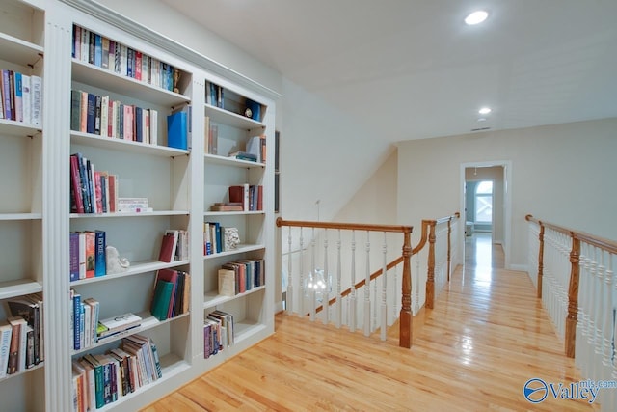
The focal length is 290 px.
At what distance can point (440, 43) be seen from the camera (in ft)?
8.08

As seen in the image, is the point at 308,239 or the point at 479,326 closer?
the point at 479,326

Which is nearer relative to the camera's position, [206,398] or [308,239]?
[206,398]

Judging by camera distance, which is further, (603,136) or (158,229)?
(603,136)

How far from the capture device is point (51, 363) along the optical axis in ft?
4.38

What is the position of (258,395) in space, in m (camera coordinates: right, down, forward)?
(-0.31, 1.20, 1.83)

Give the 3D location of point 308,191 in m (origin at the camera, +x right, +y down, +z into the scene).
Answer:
(0.01, -0.27, 5.28)

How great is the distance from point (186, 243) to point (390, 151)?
18.4ft

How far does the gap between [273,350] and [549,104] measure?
465 centimetres

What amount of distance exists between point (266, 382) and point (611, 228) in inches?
228

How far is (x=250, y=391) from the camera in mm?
1864

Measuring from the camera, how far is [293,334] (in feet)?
8.80

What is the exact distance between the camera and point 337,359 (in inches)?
88.2

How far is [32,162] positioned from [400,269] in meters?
5.81

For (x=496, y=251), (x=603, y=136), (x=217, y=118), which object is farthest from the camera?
(x=496, y=251)

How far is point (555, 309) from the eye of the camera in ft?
9.34

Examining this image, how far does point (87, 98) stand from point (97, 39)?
0.35m

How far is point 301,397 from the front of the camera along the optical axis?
1805 millimetres

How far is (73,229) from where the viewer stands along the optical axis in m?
1.61

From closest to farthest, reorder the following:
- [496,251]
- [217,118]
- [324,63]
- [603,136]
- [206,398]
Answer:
[206,398], [217,118], [324,63], [603,136], [496,251]

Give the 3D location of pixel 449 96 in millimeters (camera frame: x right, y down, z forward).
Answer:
(1788, -1380, 3646)

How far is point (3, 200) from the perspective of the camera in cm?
137

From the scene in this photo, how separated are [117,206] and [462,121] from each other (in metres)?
4.91
